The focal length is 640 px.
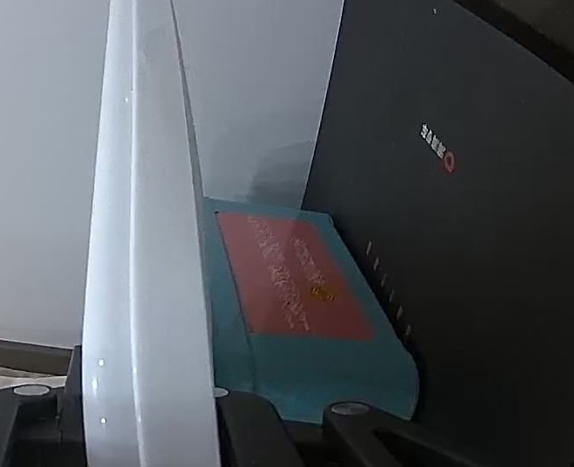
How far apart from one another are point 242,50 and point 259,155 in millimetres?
106

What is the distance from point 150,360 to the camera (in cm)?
9.1

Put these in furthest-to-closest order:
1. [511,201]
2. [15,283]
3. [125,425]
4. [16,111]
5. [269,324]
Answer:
[15,283], [16,111], [269,324], [511,201], [125,425]

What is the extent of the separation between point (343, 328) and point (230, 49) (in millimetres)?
276

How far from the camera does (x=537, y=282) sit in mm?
292

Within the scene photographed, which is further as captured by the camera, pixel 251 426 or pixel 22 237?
pixel 22 237

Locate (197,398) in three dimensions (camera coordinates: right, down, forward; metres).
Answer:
(-0.012, 0.023, 0.088)

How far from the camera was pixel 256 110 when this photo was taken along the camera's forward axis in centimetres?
58.9

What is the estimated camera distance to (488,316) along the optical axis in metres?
0.330

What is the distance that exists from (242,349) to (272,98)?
11.72 inches

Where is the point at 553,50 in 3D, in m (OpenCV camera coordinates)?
(0.143, -0.091, 0.312)

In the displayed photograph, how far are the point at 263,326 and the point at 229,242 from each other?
0.098 metres

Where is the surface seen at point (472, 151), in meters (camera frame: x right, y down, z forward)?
(0.105, -0.044, 0.353)

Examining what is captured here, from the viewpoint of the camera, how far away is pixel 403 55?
1.433 feet

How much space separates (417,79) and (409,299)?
0.140m

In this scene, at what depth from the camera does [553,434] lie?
26.8cm

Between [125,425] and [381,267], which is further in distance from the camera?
[381,267]

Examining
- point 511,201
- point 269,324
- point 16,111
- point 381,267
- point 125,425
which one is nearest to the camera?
point 125,425

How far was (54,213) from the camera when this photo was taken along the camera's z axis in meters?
0.607

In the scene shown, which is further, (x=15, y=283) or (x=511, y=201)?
(x=15, y=283)

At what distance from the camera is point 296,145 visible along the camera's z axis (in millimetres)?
618

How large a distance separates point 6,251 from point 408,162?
0.415 meters

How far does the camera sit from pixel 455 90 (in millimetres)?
369
